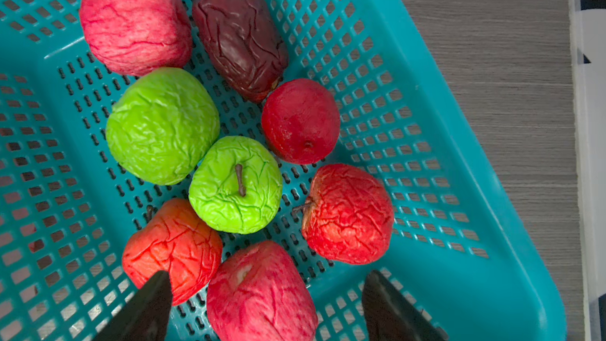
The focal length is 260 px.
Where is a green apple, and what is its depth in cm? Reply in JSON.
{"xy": [237, 183], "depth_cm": 15.9}
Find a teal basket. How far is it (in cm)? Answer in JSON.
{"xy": [29, 207], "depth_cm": 17.0}
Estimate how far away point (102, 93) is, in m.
0.222
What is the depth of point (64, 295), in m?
0.169
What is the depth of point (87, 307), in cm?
17.1
